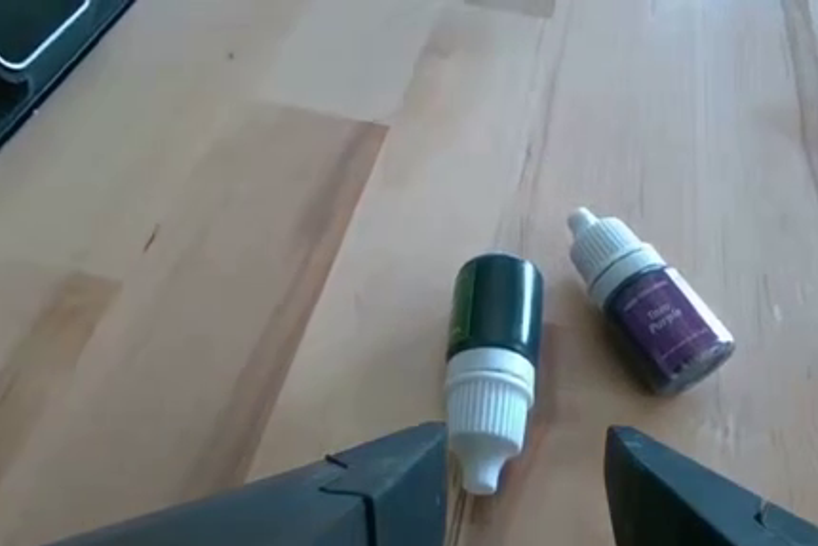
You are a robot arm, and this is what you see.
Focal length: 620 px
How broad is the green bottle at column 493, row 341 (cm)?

1.7 cm wide.

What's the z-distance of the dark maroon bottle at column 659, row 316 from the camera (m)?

0.130 m, roughly.

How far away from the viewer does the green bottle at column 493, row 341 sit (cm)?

I'd say 12.3 cm.

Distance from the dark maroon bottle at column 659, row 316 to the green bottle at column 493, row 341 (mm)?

36 mm or so.

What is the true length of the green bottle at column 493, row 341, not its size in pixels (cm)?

5.1 cm end to end.

